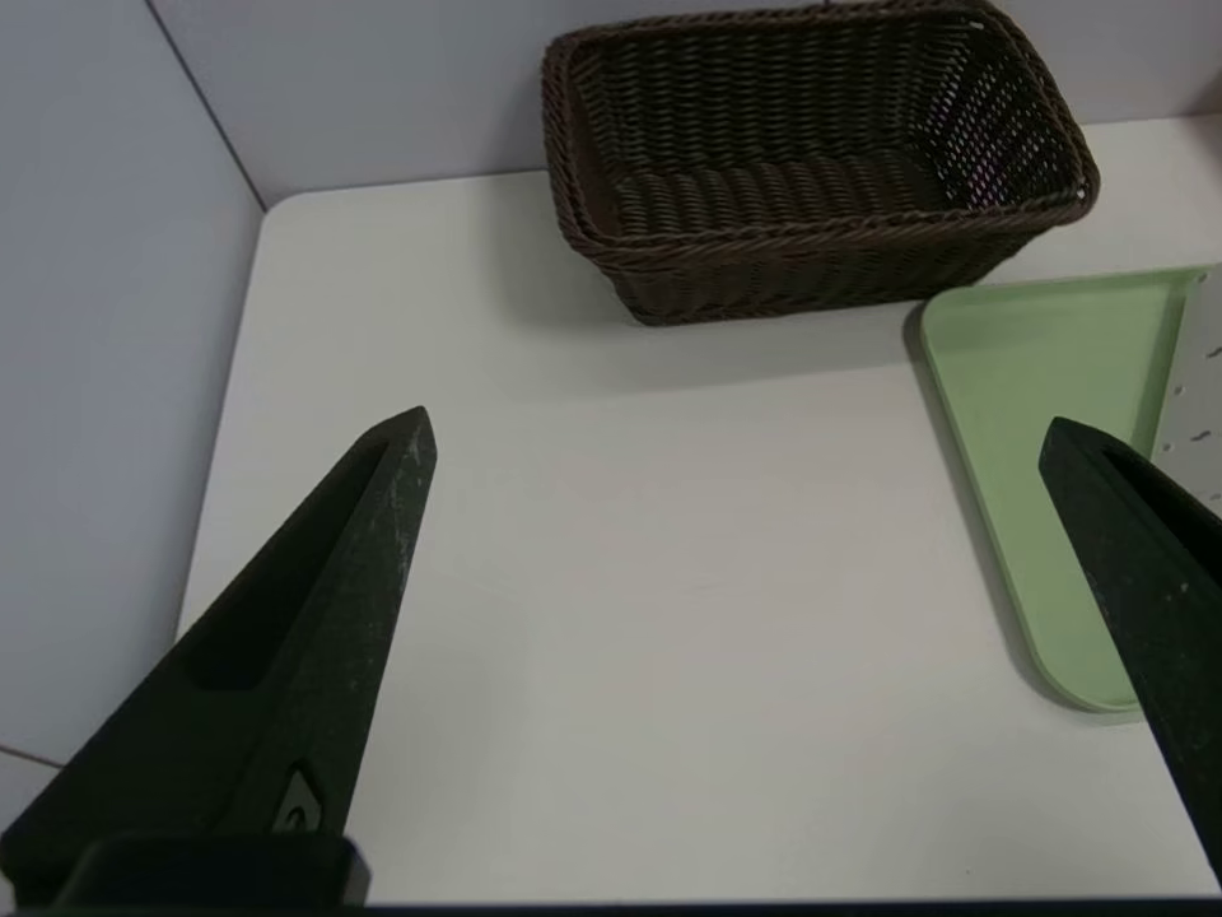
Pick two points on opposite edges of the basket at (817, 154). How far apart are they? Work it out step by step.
Actual span: about 29.5 cm
Edge pixels: (551, 181), (1080, 134)
Span in pixels = sqrt((1080 - 551)^2 + (181 - 134)^2) = 531 px
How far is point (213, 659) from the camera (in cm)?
7.7
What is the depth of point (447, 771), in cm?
37.9
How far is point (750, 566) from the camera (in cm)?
43.1
